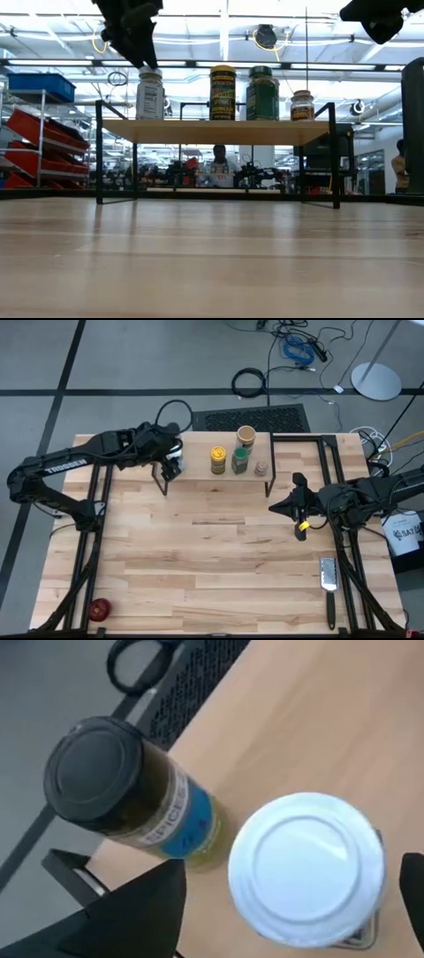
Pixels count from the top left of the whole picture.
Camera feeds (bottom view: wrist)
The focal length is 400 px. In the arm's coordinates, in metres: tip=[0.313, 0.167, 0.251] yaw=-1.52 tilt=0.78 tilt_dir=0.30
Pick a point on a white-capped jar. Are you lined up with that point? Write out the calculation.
White-capped jar: pixel (308, 869)
Spot straight below the gripper: (296, 880)
Gap right in the image ~ 0.003 m
Gap up in the image ~ 0.003 m
Image right, in the arm's axes = (cos(yaw), sin(yaw)) = (cos(-1.52), sin(-1.52)) = (0.051, -0.999)
Image up, in the arm's axes = (-sin(yaw), cos(yaw)) = (0.999, 0.051)
Move = gap right * image right + gap up * image up = 0.003 * (0.051, -0.999) + 0.003 * (0.999, 0.051) = (0.003, -0.003) m
Target = tip + move = (0.313, 0.167) + (0.003, -0.003) = (0.316, 0.164) m
Length of the move = sqrt(0.003**2 + (-0.003)**2) = 0.004 m
Lined up (within 0.02 m)? 0.004 < 0.02, so yes
